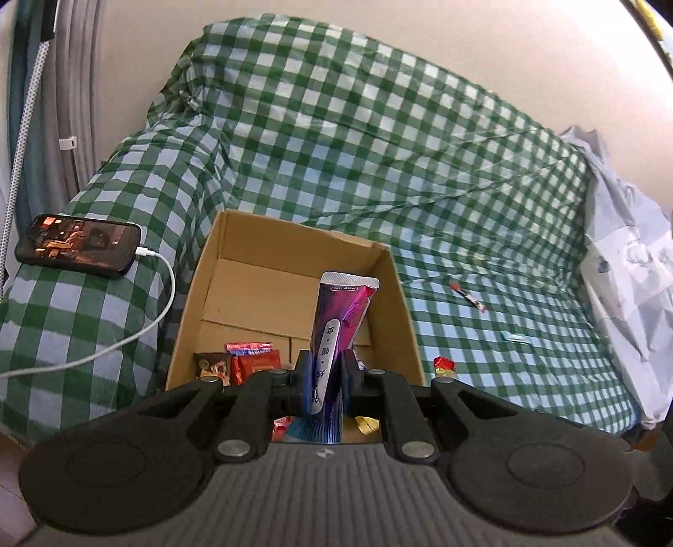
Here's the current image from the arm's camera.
distant one of the spot at pixel [197, 91], the spot at pixel [557, 286] = The spot at pixel [557, 286]
the spot at pixel [108, 100] compared to the spot at pixel [165, 473], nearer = The spot at pixel [165, 473]
far object the spot at pixel [576, 414] vs the spot at pixel [129, 189] = The spot at pixel [576, 414]
depth of the spot at pixel [453, 135] = 65.2 cm
